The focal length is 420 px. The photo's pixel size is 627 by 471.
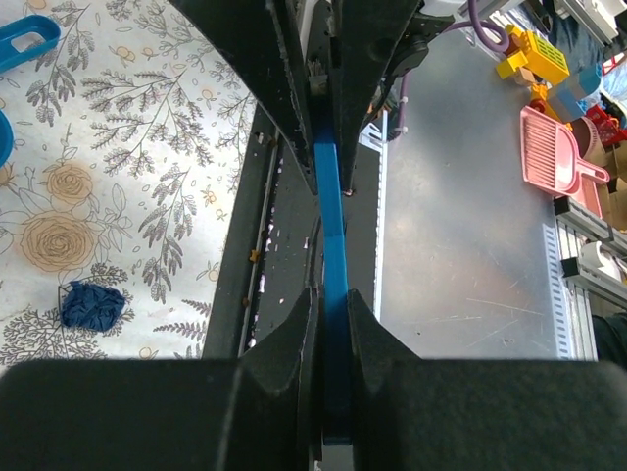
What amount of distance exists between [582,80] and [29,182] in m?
0.793

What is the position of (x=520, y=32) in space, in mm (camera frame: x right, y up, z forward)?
(392, 383, 769)

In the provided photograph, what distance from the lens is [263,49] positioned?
0.113 meters

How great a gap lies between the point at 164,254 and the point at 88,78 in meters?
0.142

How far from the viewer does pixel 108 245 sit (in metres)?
0.297

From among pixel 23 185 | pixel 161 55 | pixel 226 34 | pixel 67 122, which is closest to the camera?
pixel 226 34

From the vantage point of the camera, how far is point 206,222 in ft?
1.117

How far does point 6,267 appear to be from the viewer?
262 mm

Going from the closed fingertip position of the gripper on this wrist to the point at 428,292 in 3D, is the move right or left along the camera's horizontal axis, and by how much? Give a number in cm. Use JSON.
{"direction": "right", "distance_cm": 12.0}

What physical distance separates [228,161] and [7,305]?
18.7 centimetres

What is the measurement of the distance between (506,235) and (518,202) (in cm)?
8.1

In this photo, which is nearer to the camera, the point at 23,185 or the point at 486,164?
the point at 23,185

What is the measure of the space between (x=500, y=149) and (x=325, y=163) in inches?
23.10

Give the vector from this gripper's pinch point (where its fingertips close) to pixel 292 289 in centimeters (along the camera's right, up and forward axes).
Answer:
(-2.5, -2.6, 21.5)

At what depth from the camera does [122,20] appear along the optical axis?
351 millimetres

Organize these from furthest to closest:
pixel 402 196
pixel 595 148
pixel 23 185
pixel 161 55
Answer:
pixel 595 148, pixel 402 196, pixel 161 55, pixel 23 185

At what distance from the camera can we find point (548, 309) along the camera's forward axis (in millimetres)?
588

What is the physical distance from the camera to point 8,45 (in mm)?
286

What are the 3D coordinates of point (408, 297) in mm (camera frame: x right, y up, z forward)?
(100, -65, 436)

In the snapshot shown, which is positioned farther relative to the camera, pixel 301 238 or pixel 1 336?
pixel 301 238

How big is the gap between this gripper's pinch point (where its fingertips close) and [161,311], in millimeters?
195

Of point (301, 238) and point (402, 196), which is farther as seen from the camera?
point (402, 196)

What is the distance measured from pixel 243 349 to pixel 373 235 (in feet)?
0.582

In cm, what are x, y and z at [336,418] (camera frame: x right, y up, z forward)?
(0.6, -4.5, 10.4)

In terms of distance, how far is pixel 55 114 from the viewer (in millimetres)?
303

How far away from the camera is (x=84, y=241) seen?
0.289m

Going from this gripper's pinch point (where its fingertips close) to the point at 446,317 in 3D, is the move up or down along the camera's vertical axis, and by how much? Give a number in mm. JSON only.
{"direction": "down", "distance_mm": 71}
